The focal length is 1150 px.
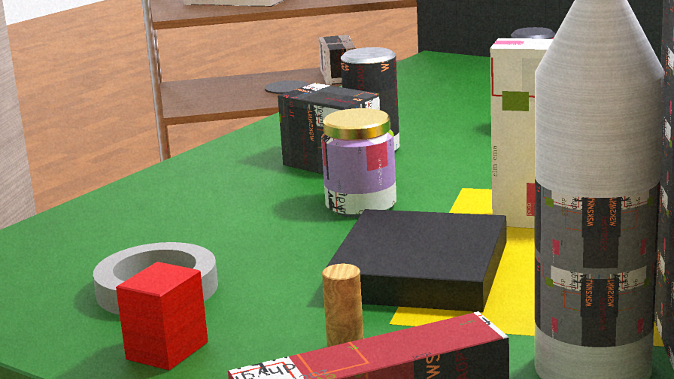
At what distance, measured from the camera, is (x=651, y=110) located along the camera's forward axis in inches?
30.45

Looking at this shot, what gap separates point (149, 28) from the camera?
2.10 metres

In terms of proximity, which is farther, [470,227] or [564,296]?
[470,227]

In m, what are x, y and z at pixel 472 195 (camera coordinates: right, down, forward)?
(0.147, 0.006, 1.240)

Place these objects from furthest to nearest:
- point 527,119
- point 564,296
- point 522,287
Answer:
point 527,119 > point 522,287 > point 564,296

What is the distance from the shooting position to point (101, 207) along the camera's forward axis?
1.27m

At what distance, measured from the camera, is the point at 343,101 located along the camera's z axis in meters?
1.30

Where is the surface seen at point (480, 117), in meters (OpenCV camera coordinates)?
(0.189, -0.095, 1.508)

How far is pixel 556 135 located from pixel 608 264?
9.9 cm

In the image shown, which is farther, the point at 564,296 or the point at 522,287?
the point at 522,287

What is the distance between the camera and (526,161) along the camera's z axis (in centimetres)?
111.9

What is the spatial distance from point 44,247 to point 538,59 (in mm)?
530

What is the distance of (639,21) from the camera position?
1.65 m

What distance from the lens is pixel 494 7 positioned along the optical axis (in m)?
1.78

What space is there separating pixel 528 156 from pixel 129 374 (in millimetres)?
445

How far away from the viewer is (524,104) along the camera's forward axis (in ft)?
3.61

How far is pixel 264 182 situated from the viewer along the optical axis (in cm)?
131.8

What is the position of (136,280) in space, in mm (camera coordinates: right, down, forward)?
(-160, 73, 915)

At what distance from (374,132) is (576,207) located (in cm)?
40.2

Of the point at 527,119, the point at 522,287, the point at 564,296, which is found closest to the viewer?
the point at 564,296

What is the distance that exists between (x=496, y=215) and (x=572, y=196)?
31.1 cm

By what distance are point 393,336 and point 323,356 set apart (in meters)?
0.06
